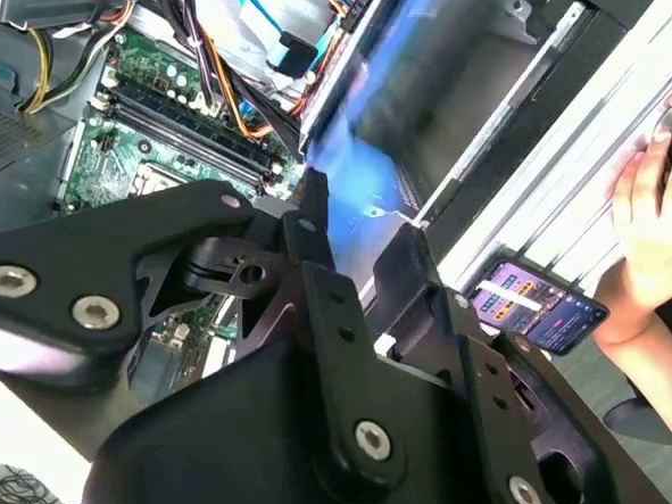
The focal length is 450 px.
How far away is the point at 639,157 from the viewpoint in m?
0.413

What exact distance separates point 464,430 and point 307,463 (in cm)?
3.1

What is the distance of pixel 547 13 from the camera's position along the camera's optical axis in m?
0.204

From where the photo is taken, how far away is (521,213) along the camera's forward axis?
44.6 centimetres

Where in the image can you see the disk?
(441, 73)

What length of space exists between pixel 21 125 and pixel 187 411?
0.368 metres

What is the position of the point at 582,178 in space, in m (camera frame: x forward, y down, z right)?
(0.429, -0.070, 0.234)

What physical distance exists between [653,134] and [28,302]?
0.482 metres

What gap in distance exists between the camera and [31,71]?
353 millimetres

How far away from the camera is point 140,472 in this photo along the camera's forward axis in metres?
0.052

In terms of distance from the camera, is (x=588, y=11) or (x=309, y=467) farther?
(x=588, y=11)

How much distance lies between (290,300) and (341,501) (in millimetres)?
41

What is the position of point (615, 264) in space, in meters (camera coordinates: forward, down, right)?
(0.486, 0.013, 0.301)

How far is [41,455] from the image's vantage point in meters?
0.062

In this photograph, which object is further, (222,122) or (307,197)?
(222,122)

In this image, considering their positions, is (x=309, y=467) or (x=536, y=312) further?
(x=536, y=312)

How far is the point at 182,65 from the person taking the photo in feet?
1.139

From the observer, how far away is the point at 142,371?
0.403 metres
